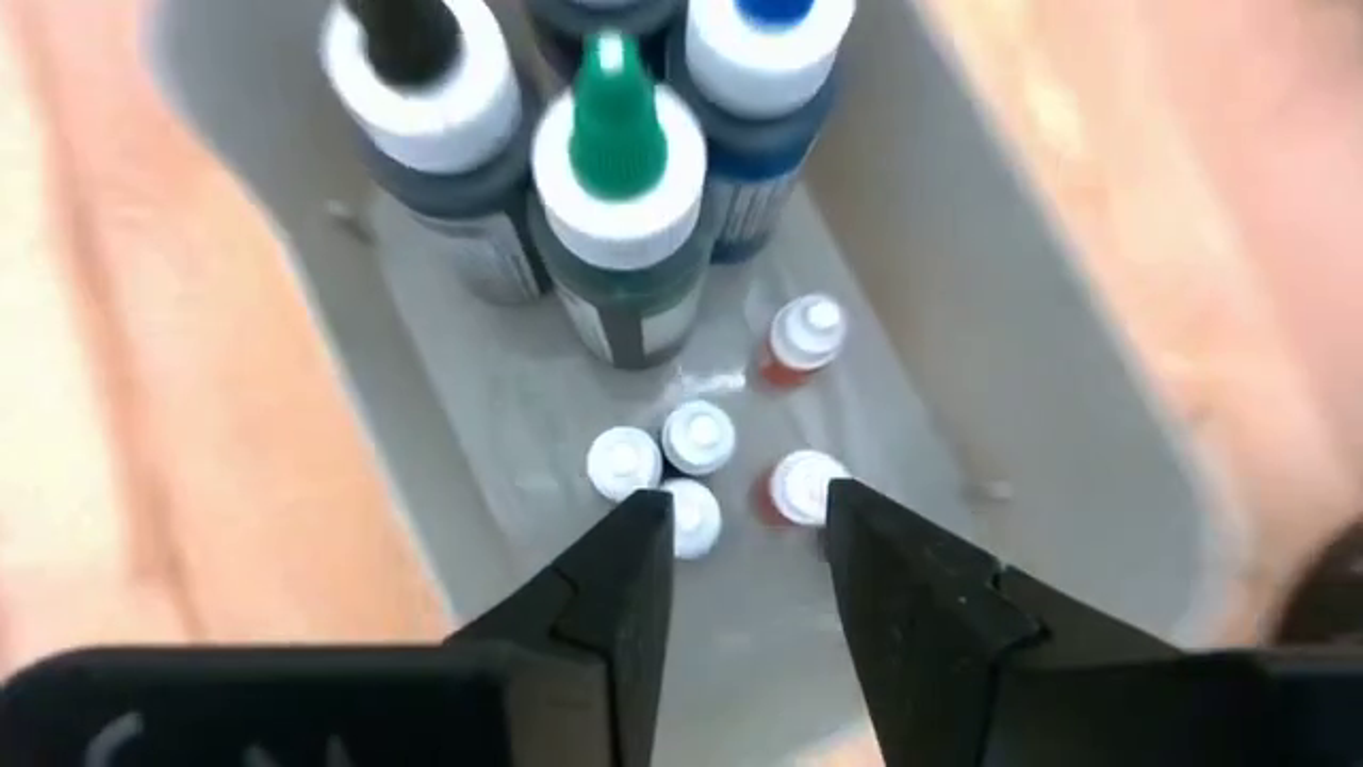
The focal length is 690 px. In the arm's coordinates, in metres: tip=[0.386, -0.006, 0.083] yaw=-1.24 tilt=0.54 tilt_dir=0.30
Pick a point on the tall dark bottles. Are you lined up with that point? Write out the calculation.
Tall dark bottles: at (614, 194)
Where the gripper would land: (722, 507)
Offset right in the picture ≈ -0.021 m
Offset up in the picture ≈ 0.046 m
Picture right, in the arm's axes = (cos(yaw), sin(yaw)) = (cos(-1.24), sin(-1.24)) = (0.325, -0.946)
Picture up, in the arm's axes = (-sin(yaw), cos(yaw)) = (0.946, 0.325)
Move = offset right × picture right + offset up × picture up = -0.021 × (0.325, -0.946) + 0.046 × (0.946, 0.325) = (0.037, 0.035) m
New position = tip + move = (0.386, -0.006) + (0.037, 0.035) = (0.423, 0.029) m
Length of the move = √(0.037² + 0.035²) = 0.051 m
Lined up (within 0.02 m)? 0.051 ≥ 0.02, so no
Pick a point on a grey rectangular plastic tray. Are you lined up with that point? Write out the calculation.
Grey rectangular plastic tray: at (1023, 405)
Where the gripper would land: (722, 507)
Offset right in the picture ≈ 0.068 m
Offset up in the picture ≈ 0.023 m
Picture right, in the arm's axes = (cos(yaw), sin(yaw)) = (cos(-1.24), sin(-1.24)) = (0.325, -0.946)
Picture up, in the arm's axes = (-sin(yaw), cos(yaw)) = (0.946, 0.325)
Move = offset right × picture right + offset up × picture up = 0.068 × (0.325, -0.946) + 0.023 × (0.946, 0.325) = (0.044, -0.057) m
New position = tip + move = (0.386, -0.006) + (0.044, -0.057) = (0.430, -0.063) m
Length of the move = √(0.044² + (-0.057)²) = 0.072 m
Lined up (within 0.02 m)? 0.072 ≥ 0.02, so no
